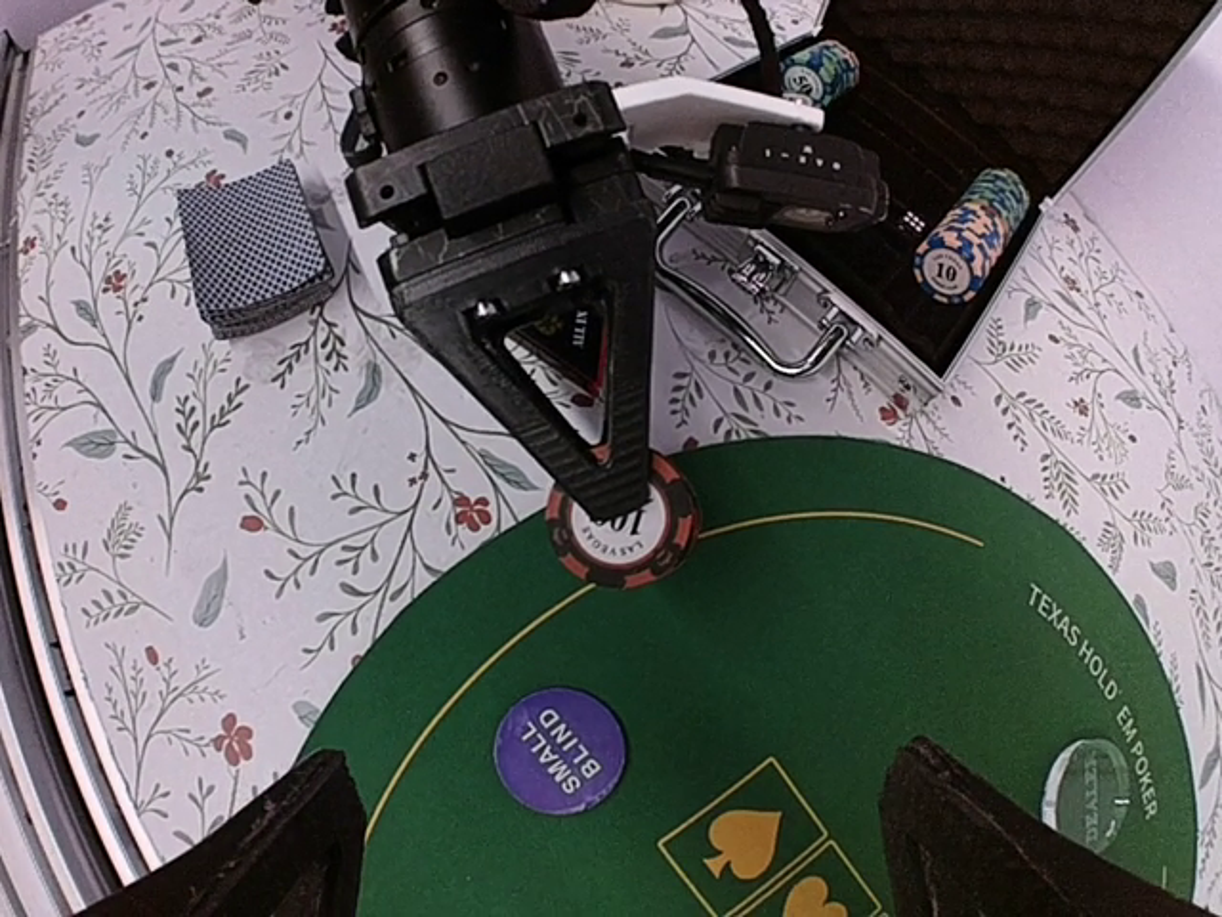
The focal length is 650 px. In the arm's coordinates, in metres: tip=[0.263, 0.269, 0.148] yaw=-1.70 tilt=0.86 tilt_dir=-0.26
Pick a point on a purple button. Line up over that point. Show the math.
Purple button: pixel (562, 753)
Going straight down, the gripper lands at: (566, 750)
Offset right in the picture ≈ -0.002 m
Offset up in the picture ≈ -0.001 m
Picture right, in the arm's axes = (cos(yaw), sin(yaw)) = (cos(-1.70), sin(-1.70)) = (-0.129, -0.992)
Picture up, in the arm's axes = (-sin(yaw), cos(yaw)) = (0.992, -0.129)
Move = offset right × picture right + offset up × picture up = -0.002 × (-0.129, -0.992) + (-0.001) × (0.992, -0.129) = (-0.001, 0.002) m
Goal = tip + move = (0.263, 0.269) + (-0.001, 0.002) = (0.262, 0.271) m
Distance to move = √((-0.001)² + 0.002²) = 0.002 m
Already lined up (within 0.02 m)? 0.002 < 0.02, so yes
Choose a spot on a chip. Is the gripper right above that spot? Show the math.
Chip: pixel (625, 553)
Going straight down, the gripper lands at: (566, 750)
Offset right in the picture ≈ 0.012 m
Offset up in the picture ≈ 0.056 m
Picture right, in the arm's axes = (cos(yaw), sin(yaw)) = (cos(-1.70), sin(-1.70)) = (-0.129, -0.992)
Picture up, in the arm's axes = (-sin(yaw), cos(yaw)) = (0.992, -0.129)
Move = offset right × picture right + offset up × picture up = 0.012 × (-0.129, -0.992) + 0.056 × (0.992, -0.129) = (0.054, -0.019) m
Goal = tip + move = (0.263, 0.269) + (0.054, -0.019) = (0.317, 0.250) m
Distance to move = √(0.054² + (-0.019)²) = 0.057 m
Lined up (within 0.02 m)? 0.057 ≥ 0.02, so no
